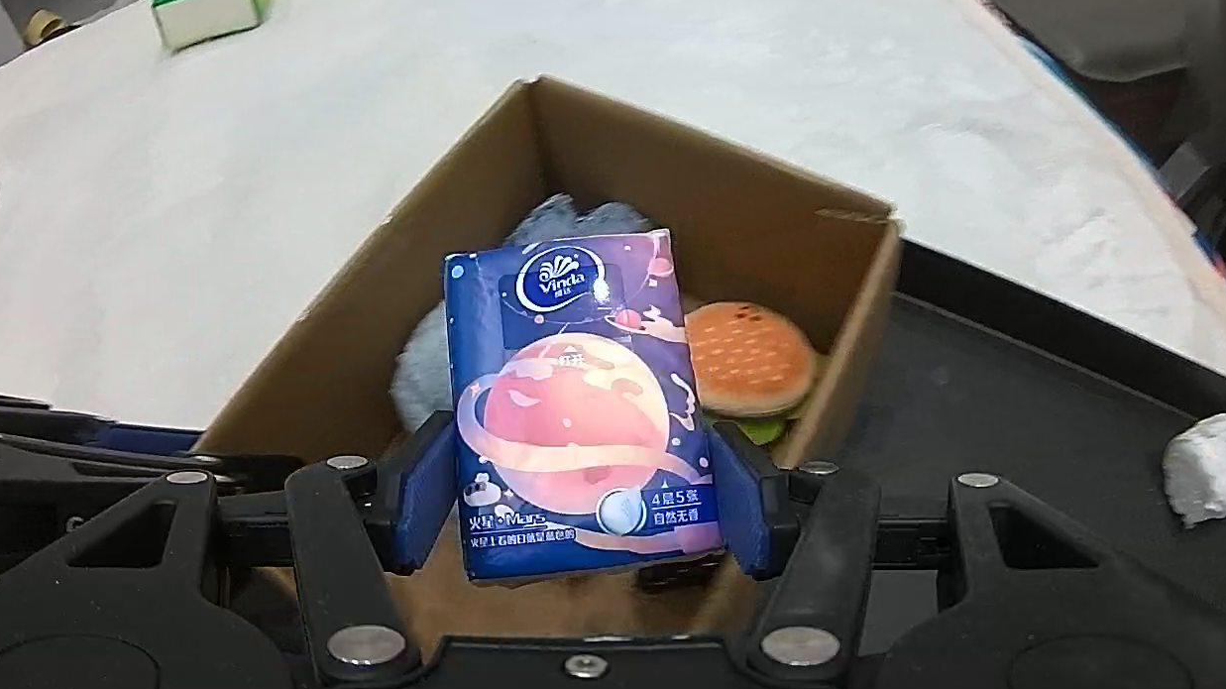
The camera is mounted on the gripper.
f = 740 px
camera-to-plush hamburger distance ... 26 cm.
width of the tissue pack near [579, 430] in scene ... 4 cm.
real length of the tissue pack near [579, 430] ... 6 cm.
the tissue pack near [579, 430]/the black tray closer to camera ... The tissue pack.
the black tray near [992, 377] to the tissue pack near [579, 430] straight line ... 24 cm.
